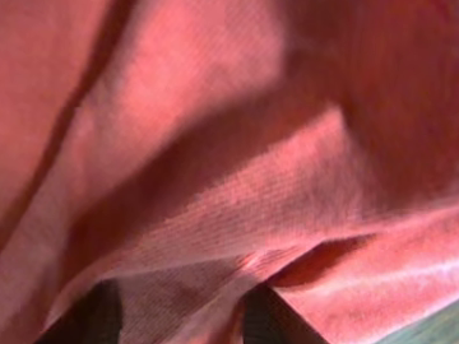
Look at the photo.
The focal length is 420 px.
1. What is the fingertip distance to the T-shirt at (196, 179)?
The gap is 0.035 metres.
